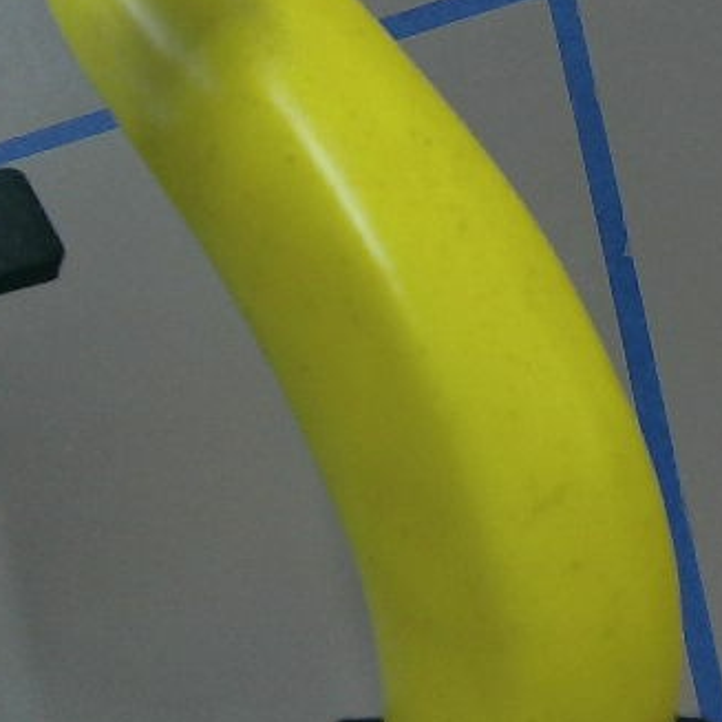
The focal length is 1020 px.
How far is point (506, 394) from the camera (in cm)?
11.6
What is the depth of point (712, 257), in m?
0.354
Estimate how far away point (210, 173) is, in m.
0.129
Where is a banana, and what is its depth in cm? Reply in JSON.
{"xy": [425, 332], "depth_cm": 11.6}
